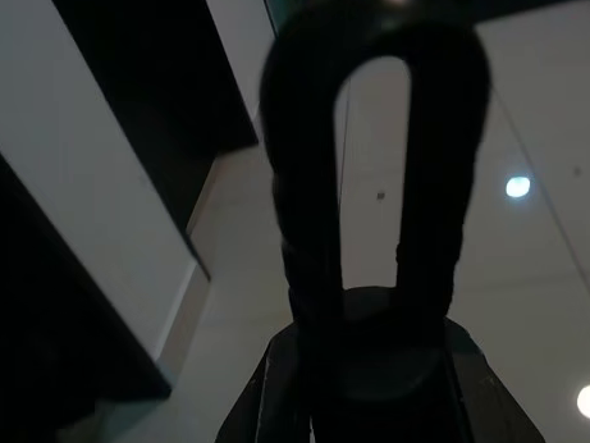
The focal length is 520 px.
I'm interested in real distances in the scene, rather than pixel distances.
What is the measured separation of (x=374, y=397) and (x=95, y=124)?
3.363ft

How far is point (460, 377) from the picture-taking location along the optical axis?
2.95 inches

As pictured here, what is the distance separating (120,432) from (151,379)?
0.375ft

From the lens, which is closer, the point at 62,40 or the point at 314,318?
the point at 314,318

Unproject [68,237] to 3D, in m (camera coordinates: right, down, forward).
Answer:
(-0.376, 0.027, 0.879)

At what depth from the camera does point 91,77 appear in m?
1.01

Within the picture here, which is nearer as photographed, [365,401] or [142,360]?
[365,401]

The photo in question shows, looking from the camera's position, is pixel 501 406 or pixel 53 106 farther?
pixel 53 106

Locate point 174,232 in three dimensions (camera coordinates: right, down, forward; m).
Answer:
(-0.271, 0.025, 1.187)

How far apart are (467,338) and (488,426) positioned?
0.02 meters

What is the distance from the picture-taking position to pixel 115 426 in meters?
1.01

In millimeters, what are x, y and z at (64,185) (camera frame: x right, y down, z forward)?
(-388, -61, 895)

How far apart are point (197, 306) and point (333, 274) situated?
115.7cm

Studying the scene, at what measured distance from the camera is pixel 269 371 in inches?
3.13

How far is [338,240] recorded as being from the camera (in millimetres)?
67

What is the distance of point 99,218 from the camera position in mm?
958

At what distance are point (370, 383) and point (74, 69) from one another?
103.5 cm

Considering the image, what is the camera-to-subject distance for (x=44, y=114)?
0.88 m

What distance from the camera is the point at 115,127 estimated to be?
105.9 cm

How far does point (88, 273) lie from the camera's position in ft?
2.96
